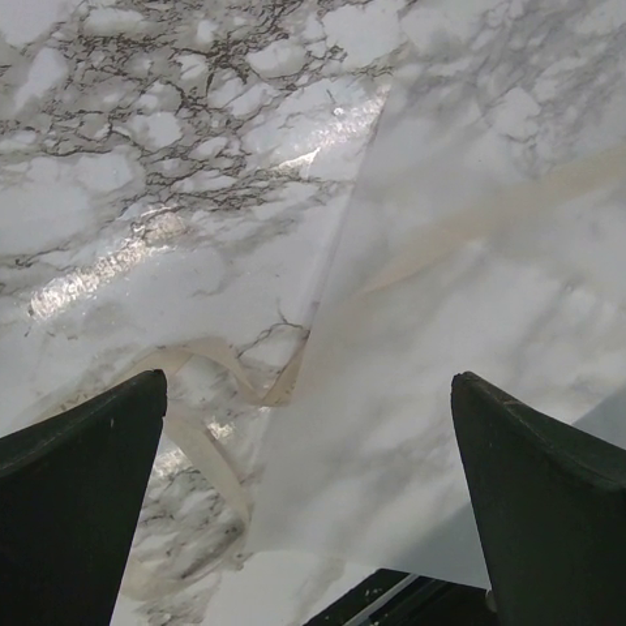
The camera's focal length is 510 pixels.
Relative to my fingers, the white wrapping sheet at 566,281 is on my right.
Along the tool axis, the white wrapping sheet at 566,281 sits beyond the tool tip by 215 mm.
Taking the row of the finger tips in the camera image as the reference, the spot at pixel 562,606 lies below it.
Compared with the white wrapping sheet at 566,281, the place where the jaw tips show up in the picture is lower.
